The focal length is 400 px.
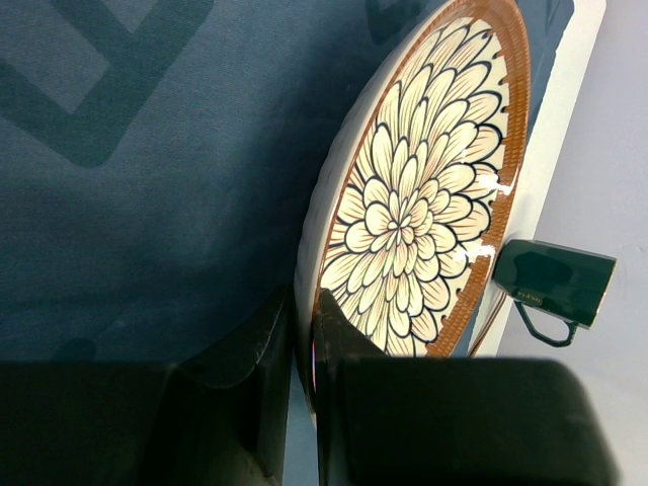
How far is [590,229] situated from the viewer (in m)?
0.637

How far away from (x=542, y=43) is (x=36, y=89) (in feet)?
1.271

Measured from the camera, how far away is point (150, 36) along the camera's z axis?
0.291 feet

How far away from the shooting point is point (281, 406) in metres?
0.112

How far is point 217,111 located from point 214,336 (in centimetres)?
7.2

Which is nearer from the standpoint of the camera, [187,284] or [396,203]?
[187,284]

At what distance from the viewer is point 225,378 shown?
0.214ft

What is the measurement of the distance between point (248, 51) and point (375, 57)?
0.066 meters

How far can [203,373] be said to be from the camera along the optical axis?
69 millimetres

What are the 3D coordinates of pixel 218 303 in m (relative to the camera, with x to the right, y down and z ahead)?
(-0.034, 0.018, 0.130)

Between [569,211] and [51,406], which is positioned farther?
[569,211]

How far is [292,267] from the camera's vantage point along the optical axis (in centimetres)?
15.6

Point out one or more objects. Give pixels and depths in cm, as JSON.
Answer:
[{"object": "dark green mug", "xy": [556, 282], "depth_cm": 42.8}]

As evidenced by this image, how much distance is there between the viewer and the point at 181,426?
0.043 m

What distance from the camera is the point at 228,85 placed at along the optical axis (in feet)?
0.357

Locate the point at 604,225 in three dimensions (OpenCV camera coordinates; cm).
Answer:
(45.5, -3.8, 62.5)

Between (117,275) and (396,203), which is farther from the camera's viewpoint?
(396,203)

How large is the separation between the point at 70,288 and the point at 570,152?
29.03 inches
